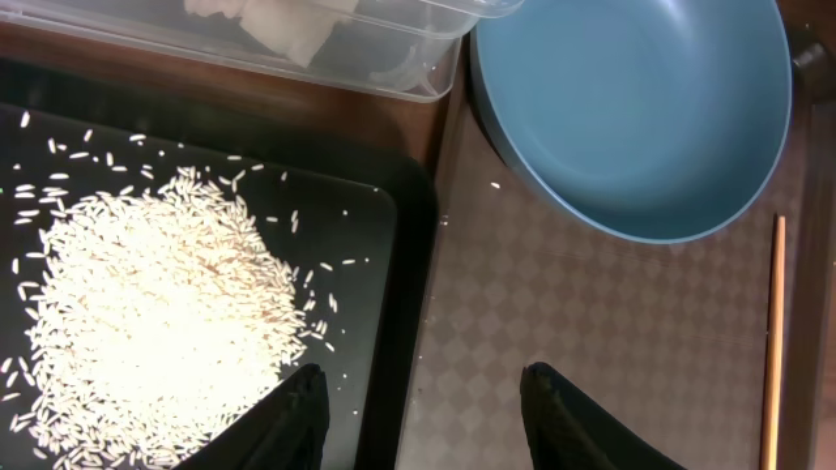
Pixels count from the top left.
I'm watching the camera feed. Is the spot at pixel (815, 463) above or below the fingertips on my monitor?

below

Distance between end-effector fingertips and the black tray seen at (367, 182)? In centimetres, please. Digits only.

14.4

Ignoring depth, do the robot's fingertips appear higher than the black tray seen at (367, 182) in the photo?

no

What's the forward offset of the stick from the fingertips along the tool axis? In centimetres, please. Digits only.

19.5

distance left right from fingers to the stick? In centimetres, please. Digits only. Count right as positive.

+25.6

